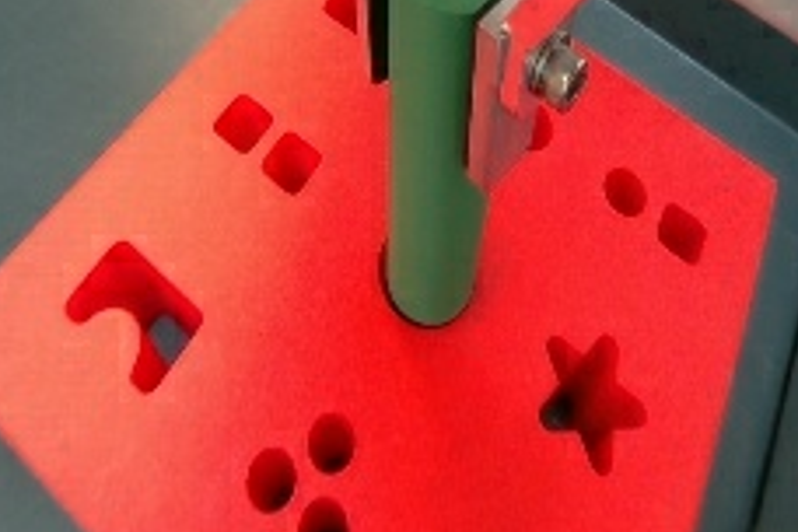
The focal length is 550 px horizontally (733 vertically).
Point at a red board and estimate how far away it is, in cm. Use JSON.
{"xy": [316, 470], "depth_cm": 17.0}
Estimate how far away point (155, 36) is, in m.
0.299
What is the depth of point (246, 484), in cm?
16.8
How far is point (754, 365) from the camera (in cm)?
25.4
